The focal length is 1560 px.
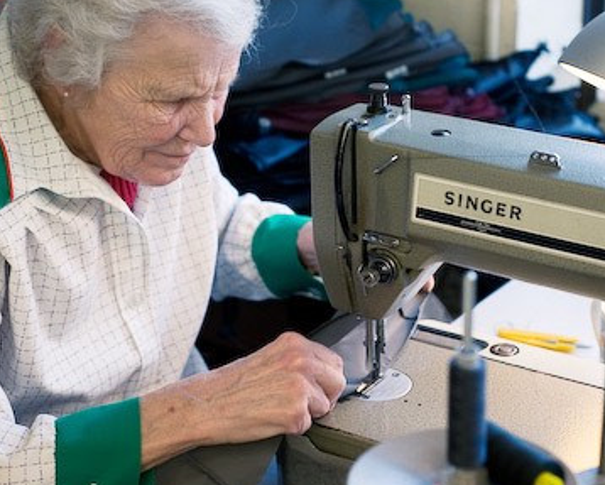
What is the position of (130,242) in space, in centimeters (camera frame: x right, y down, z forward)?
(-20, 0, 182)

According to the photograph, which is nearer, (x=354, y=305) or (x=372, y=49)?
(x=354, y=305)

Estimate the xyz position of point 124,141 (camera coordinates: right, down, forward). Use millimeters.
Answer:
(-196, -112, 1715)

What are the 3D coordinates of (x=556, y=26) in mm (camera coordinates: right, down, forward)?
(498, -424, 3066)

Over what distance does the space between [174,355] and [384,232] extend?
1.30 feet

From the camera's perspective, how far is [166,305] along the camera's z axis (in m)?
1.94

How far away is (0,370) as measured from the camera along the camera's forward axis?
5.72 ft

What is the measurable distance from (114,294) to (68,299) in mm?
91

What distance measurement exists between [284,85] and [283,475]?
110 cm

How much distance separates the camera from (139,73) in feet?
5.41

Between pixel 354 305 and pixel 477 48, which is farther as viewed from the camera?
pixel 477 48

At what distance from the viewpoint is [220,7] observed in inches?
64.1

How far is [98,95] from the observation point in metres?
1.68

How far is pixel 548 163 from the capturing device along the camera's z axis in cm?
155

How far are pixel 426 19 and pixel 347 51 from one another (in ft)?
1.30

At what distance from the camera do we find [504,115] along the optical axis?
274 cm

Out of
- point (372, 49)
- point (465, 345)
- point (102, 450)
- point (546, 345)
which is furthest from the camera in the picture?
point (372, 49)

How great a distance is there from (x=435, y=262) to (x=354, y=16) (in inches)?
48.7

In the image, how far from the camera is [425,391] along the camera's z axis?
1.71 metres

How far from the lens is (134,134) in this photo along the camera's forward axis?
1.71 m

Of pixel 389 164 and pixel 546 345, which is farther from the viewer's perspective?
pixel 546 345

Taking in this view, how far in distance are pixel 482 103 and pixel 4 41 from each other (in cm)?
116

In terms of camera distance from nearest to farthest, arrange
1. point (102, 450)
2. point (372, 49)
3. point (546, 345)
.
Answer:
point (102, 450) → point (546, 345) → point (372, 49)
